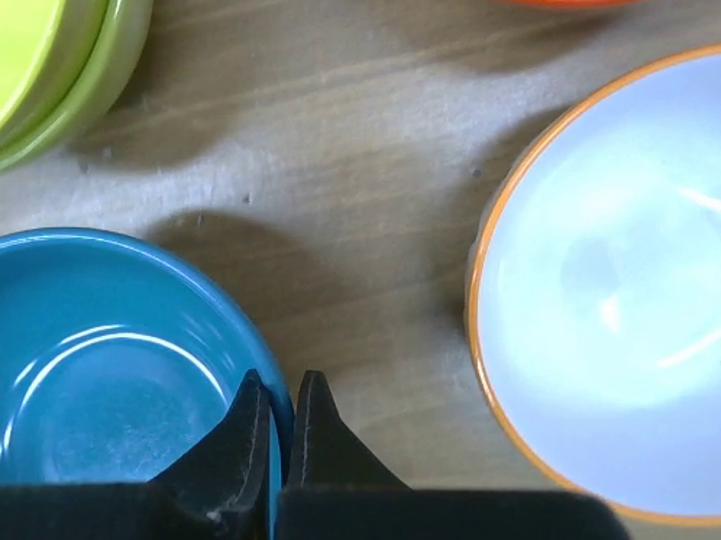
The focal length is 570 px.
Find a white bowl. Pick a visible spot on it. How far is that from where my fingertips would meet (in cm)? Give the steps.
Where the fingertips would meet: pixel (290, 386), depth ≈ 14.9 cm
White bowl: pixel (620, 290), depth ≈ 17.0 cm
Ahead = object depth - fingertip depth = 17.0 - 14.9 = 2.1 cm
Right of the fingertips ≈ 9.8 cm
Down from the fingertips ≈ -2.6 cm
Total distance = √(ahead² + right² + down²) = √(2.1² + 9.8² + (-2.6)²) = 10.4 cm
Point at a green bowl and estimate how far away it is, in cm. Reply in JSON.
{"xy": [115, 55], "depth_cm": 13.3}
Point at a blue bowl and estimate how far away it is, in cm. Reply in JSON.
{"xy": [57, 355], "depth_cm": 17.2}
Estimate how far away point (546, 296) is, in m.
0.171
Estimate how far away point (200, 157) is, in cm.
18.6
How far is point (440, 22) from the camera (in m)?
0.169
